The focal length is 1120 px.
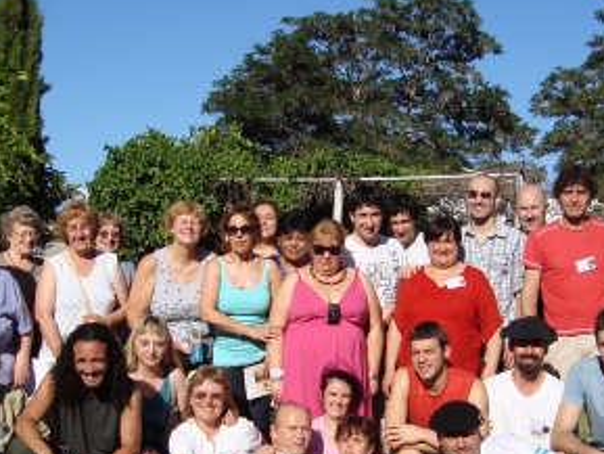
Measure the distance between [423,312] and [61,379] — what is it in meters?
2.19

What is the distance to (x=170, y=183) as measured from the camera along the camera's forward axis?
2362cm

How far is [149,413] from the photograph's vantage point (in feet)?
21.9

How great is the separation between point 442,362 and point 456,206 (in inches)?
757

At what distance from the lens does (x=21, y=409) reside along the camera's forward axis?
6323 mm

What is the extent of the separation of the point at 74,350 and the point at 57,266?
4.02ft

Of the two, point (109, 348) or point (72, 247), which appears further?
point (72, 247)

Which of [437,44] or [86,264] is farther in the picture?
[437,44]

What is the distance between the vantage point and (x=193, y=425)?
6.24m

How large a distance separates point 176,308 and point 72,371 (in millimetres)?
1250

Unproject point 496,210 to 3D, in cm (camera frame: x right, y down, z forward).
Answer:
(130, -11, 753)

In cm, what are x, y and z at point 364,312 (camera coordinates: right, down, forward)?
(39, 53, 688)

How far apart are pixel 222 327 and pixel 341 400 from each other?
109 cm

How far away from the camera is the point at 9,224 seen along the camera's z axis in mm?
7410

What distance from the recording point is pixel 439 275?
22.5 feet

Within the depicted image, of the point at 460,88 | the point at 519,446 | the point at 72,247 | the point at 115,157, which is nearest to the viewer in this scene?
the point at 519,446

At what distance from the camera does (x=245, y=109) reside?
169ft

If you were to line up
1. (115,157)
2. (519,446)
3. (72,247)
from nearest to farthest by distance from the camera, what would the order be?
1. (519,446)
2. (72,247)
3. (115,157)

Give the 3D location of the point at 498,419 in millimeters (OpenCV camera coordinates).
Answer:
(1121, 1097, 6343)

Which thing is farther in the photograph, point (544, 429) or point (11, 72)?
point (11, 72)

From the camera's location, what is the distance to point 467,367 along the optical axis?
679cm

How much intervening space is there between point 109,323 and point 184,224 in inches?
31.4

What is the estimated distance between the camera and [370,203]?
25.5 feet
